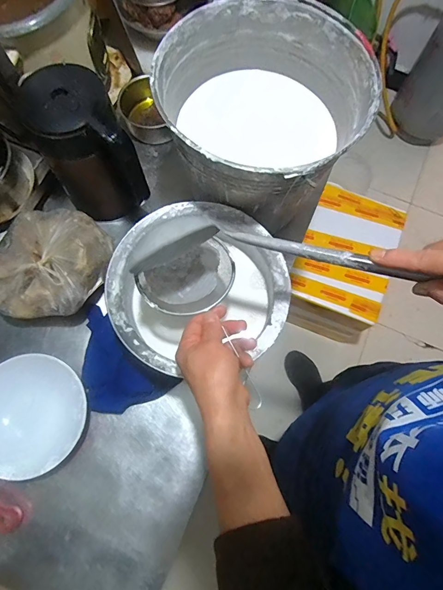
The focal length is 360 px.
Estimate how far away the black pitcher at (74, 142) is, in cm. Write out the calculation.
Edge pixels: (43, 67), (120, 219)
Actual span ~ 29.5 cm
Apparent span = sqrt((120 - 43)**2 + (219 - 67)**2) = 170 px
Distance = focal length * actual span / apparent span = 360 * 29.5 / 170 = 62.5 cm
